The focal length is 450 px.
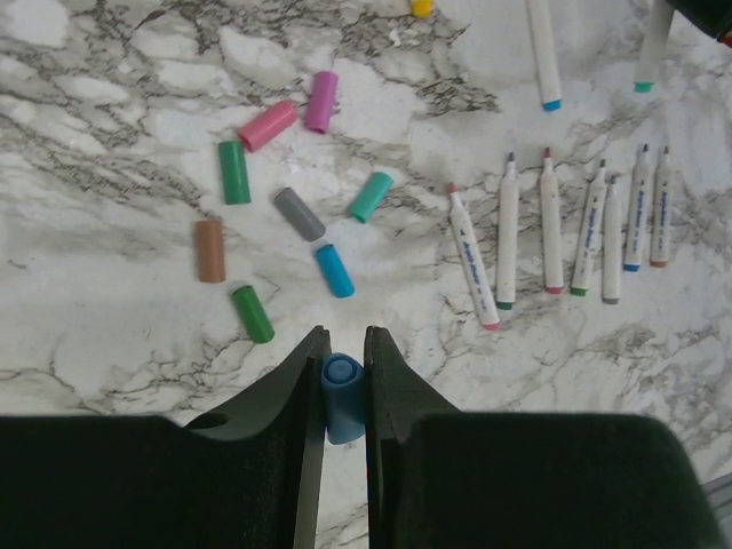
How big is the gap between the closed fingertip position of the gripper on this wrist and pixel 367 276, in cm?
12.8

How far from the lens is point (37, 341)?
0.642ft

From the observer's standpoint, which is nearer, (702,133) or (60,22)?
(60,22)

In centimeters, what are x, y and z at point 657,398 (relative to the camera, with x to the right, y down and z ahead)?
(31.0, 12.8, 48.0)

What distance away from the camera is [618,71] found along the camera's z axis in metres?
0.361

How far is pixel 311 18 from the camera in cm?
23.2

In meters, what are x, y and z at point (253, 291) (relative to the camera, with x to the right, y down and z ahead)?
(-0.061, 0.005, 0.235)

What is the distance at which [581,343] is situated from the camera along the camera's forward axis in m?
0.396

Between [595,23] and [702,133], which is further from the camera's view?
[702,133]

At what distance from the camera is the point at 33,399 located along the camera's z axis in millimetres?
199

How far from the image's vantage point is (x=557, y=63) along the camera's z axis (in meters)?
0.325

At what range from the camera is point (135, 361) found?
8.55 inches

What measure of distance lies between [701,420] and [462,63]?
534 mm

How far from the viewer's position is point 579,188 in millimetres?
360

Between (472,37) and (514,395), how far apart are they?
10.43 inches

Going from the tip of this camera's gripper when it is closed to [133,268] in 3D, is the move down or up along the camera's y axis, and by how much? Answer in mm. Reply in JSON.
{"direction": "up", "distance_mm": 24}

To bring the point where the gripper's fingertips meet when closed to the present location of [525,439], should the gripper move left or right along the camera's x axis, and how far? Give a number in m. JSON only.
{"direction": "right", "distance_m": 0.019}

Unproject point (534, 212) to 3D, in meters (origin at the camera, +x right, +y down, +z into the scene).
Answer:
(0.125, -0.052, 0.339)

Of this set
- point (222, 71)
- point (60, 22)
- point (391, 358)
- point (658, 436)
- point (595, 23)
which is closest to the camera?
point (658, 436)

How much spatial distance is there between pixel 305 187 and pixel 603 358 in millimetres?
329

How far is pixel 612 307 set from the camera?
1.346 feet

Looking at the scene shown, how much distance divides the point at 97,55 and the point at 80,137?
3.6 cm

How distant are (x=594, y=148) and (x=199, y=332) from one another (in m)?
0.329

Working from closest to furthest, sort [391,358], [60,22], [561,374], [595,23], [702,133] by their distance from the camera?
[391,358]
[60,22]
[595,23]
[561,374]
[702,133]

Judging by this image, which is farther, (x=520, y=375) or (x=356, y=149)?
(x=520, y=375)

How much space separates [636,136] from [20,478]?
0.461 meters

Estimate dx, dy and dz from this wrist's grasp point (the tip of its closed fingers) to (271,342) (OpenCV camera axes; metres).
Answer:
(-0.048, 0.016, 0.102)
